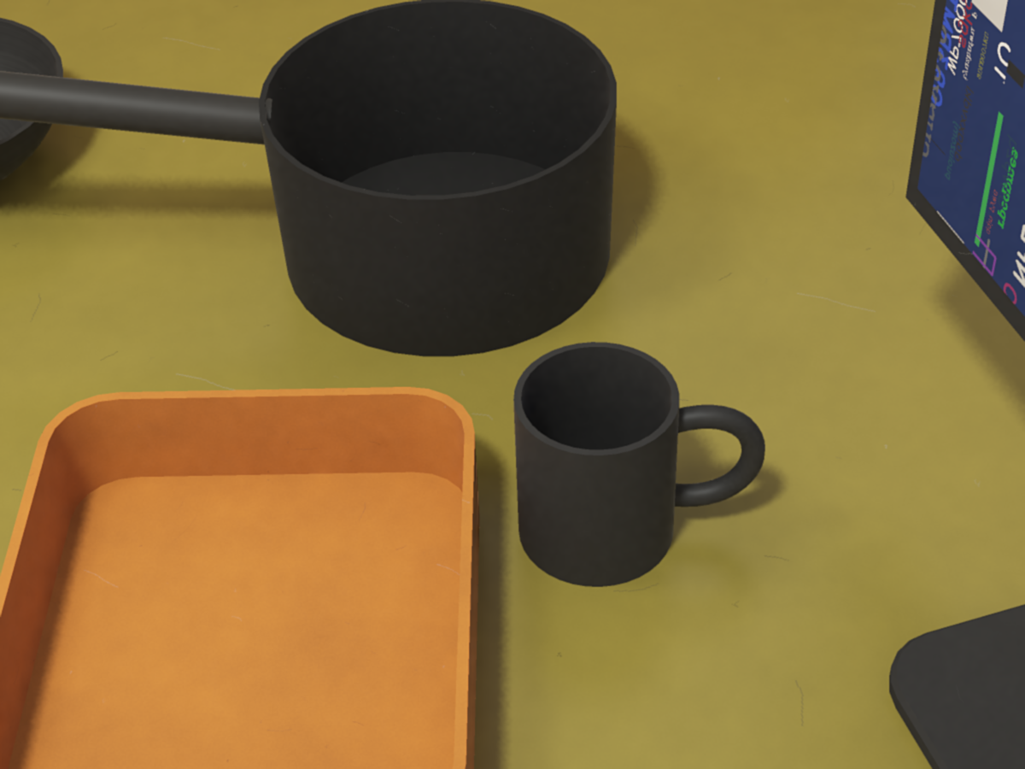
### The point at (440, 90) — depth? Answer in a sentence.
From the viewpoint of this photo, the point at (440, 90) is 94.7 cm away.

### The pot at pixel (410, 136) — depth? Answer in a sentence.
From the viewpoint of this photo, the pot at pixel (410, 136) is 96.2 cm away.

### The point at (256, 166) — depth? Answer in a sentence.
From the viewpoint of this photo, the point at (256, 166) is 97.5 cm away.

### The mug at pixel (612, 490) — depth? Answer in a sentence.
From the viewpoint of this photo, the mug at pixel (612, 490) is 71.0 cm away.

